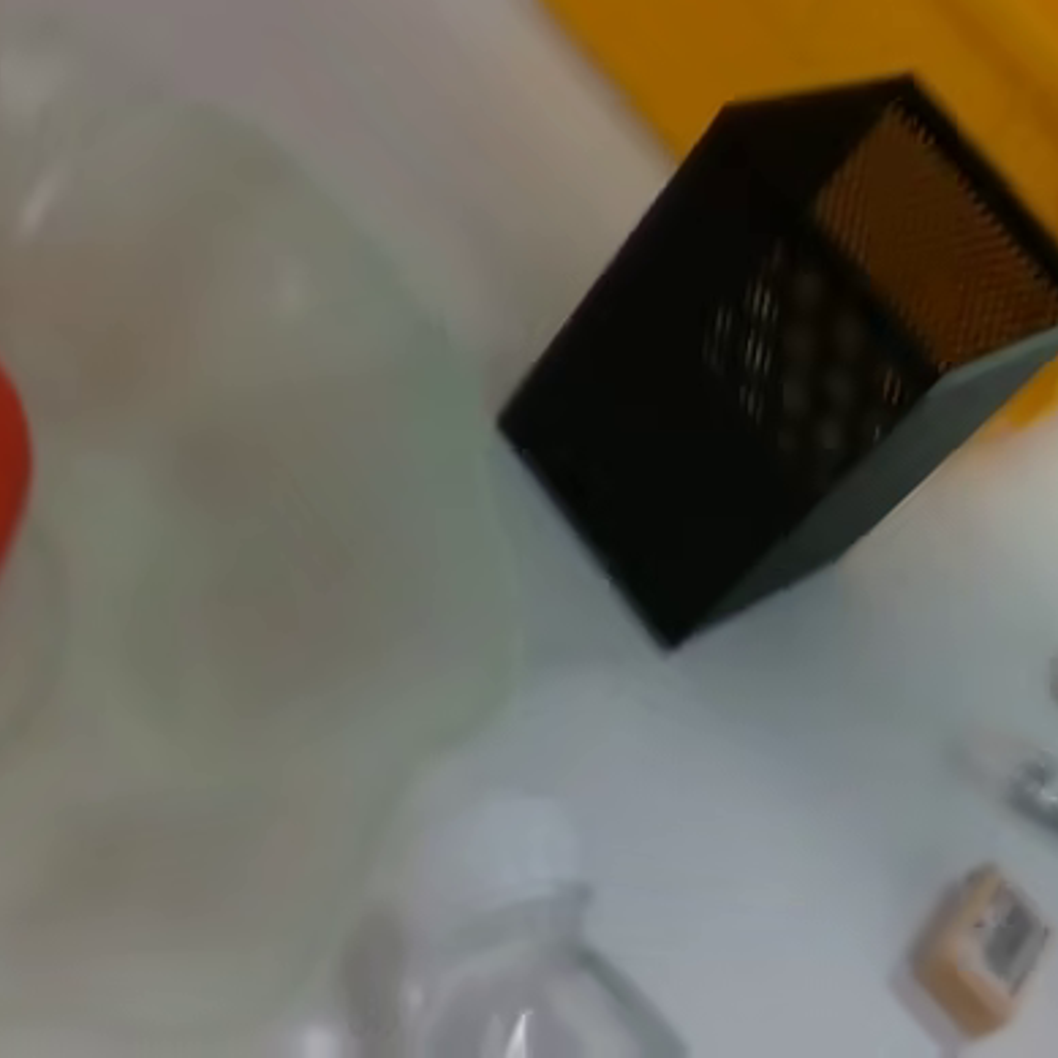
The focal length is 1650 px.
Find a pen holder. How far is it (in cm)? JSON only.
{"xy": [809, 390], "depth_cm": 33.4}
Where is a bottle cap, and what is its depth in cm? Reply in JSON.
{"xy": [488, 866], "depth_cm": 28.1}
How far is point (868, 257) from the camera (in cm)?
40.0
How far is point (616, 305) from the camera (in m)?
0.359
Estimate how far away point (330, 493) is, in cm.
32.1
